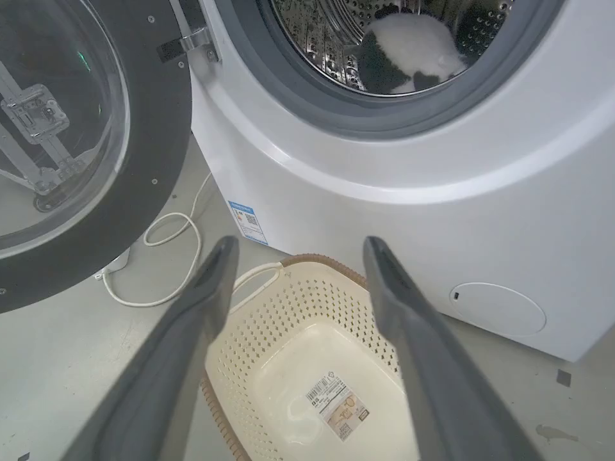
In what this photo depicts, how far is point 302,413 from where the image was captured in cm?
45.3

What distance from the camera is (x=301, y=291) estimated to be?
50.7 cm

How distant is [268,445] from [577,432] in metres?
0.391

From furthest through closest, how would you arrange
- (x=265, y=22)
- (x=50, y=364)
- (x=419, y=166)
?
(x=50, y=364) > (x=265, y=22) > (x=419, y=166)

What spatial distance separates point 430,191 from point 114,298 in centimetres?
70.1

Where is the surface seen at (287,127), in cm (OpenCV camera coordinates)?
(-2.8, -14.2, 42.6)

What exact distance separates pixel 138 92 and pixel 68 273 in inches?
9.11

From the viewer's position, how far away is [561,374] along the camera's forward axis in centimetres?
43.8

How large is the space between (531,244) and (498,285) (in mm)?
83

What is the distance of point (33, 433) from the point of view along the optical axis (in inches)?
19.73

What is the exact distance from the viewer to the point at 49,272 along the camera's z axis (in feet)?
1.117

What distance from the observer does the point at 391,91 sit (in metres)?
0.490

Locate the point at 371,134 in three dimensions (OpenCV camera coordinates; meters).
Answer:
(0.073, -0.111, 0.363)

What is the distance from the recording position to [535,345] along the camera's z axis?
431mm

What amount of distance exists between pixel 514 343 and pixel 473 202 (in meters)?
0.281

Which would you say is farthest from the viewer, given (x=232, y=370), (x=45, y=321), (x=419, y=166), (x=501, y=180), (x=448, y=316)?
(x=45, y=321)

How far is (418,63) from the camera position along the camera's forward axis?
46.3 centimetres

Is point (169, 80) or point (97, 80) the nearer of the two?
point (97, 80)

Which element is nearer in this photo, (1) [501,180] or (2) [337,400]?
(1) [501,180]

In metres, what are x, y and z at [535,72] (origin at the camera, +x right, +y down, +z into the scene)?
(0.176, -0.122, 0.243)

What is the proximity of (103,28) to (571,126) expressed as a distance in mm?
443

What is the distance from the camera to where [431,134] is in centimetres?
32.4
